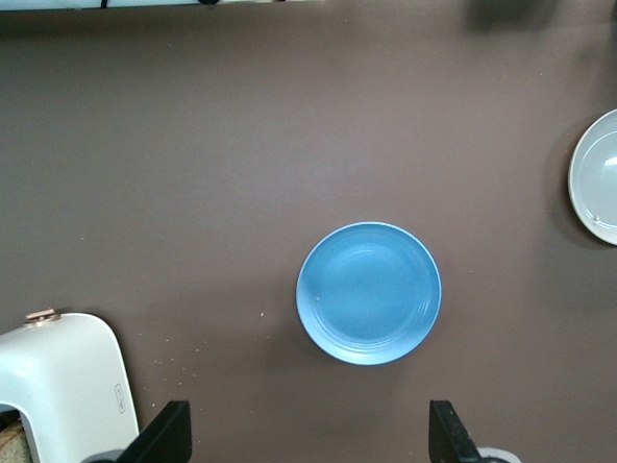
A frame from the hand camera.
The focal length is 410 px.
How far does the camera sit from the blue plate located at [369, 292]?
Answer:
56.6 centimetres.
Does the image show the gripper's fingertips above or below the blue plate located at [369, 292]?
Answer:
Below.
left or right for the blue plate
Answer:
Right.
